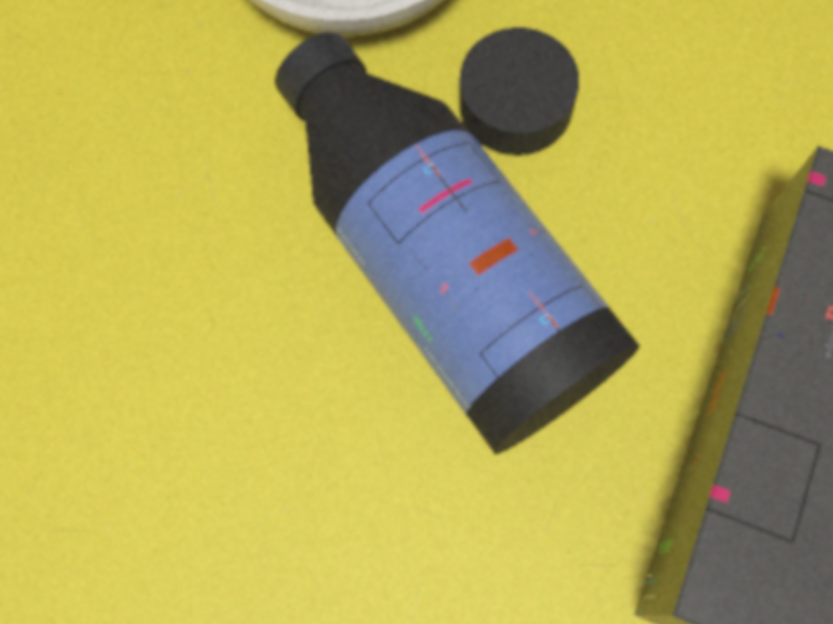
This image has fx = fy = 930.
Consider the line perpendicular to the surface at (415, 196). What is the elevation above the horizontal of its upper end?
79 degrees

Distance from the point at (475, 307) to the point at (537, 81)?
108 mm

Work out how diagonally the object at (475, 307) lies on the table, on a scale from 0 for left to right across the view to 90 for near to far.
55 degrees

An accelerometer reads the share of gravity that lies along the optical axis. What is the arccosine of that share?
18 degrees

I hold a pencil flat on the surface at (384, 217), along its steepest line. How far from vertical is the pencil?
55 degrees

